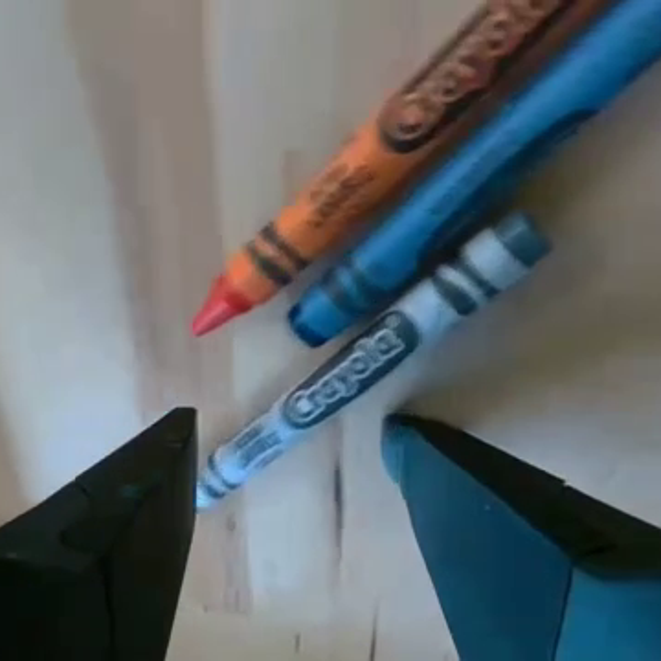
Question: Coming at the blue crayon near (645,26) from the side opposite the orange crayon near (518,30): is that the right or left in the camera image?
Answer: right

Question: Looking through the camera, which side of the blue crayon near (645,26) does the orange crayon near (518,30) not sit on, right or left?
Answer: right

